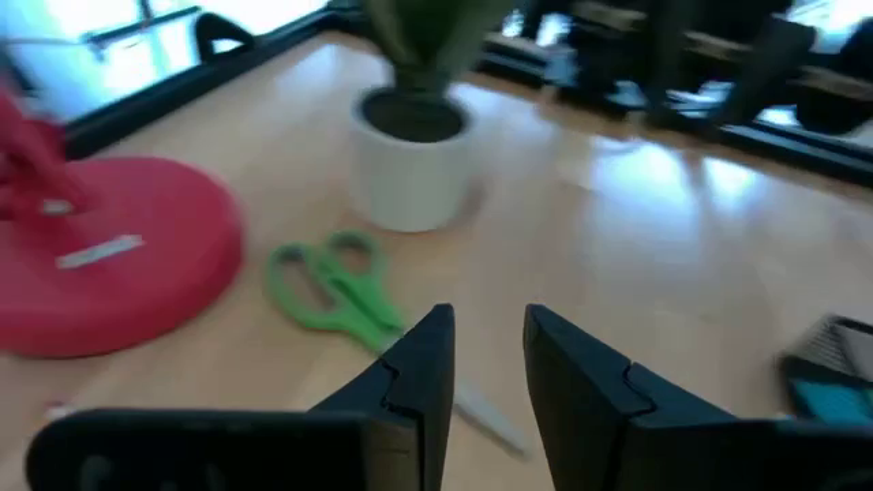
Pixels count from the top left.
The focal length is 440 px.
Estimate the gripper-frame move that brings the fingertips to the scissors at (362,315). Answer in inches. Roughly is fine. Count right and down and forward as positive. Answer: -2, 3, 5
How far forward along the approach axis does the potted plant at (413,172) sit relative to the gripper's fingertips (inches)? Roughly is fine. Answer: 8
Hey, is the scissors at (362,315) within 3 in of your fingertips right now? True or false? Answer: False
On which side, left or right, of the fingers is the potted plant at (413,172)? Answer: left
